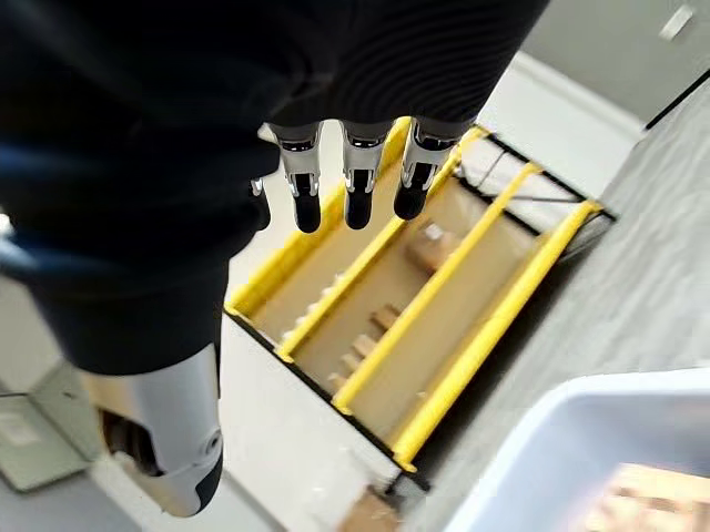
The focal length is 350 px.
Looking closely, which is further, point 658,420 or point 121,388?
point 658,420

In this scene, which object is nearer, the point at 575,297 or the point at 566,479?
the point at 566,479

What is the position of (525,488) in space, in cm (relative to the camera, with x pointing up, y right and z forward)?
(-13.9, 12.7, 23.8)

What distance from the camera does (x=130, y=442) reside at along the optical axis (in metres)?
0.068

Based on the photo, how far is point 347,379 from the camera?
1573 millimetres

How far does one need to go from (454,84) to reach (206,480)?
0.346 ft

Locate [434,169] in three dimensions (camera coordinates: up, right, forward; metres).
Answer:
(0.048, 0.040, 0.144)

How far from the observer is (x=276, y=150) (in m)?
0.067

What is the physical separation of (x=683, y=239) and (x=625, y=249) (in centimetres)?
29.4

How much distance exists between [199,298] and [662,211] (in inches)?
68.99

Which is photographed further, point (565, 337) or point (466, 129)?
point (565, 337)

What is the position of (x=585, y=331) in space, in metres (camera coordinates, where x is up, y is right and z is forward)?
(-0.151, 0.791, 1.121)

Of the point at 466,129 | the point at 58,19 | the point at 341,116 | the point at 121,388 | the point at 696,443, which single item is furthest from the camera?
the point at 696,443

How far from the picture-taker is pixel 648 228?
1.286 metres

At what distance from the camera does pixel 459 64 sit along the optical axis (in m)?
0.068

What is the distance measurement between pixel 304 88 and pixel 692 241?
1383 millimetres

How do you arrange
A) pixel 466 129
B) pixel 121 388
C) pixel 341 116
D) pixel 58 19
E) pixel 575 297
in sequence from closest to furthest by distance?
pixel 58 19 < pixel 121 388 < pixel 341 116 < pixel 466 129 < pixel 575 297

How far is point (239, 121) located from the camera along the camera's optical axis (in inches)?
2.09

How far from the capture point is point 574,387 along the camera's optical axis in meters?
0.254

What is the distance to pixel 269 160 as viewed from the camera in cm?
6.5

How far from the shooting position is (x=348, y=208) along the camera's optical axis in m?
0.183

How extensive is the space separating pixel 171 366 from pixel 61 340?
0.019 meters

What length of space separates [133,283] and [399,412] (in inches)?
68.57
